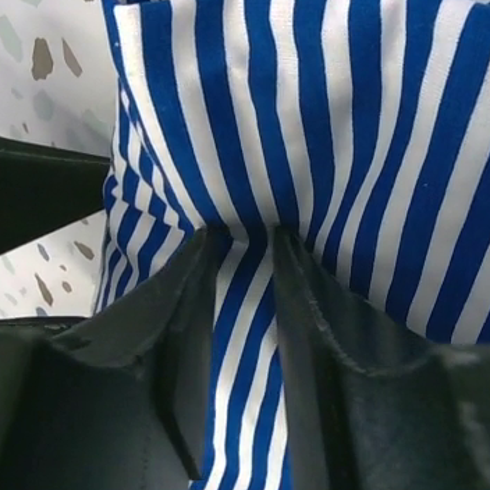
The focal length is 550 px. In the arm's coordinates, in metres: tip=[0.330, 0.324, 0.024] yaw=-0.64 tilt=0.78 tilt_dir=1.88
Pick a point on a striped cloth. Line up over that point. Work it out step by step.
Striped cloth: at (471, 157)
Where the gripper would land: (244, 240)
Offset right in the image ≈ 0.055 m
Offset up in the image ≈ 0.040 m
Image right, in the arm's axes = (cos(yaw), sin(yaw)) = (cos(-0.64), sin(-0.64)) = (0.802, -0.597)
Image up, in the arm's axes = (-sin(yaw), cos(yaw)) = (0.597, 0.802)
Move = offset right × image right + offset up × image up = 0.055 × (0.802, -0.597) + 0.040 × (0.597, 0.802) = (0.068, -0.001) m
New position = tip + move = (0.330, 0.324) + (0.068, -0.001) = (0.398, 0.323) m
Distance to move = √(0.068² + (-0.001)²) = 0.068 m
Lined up before moving (within 0.02 m)? 0.068 ≥ 0.02, so no
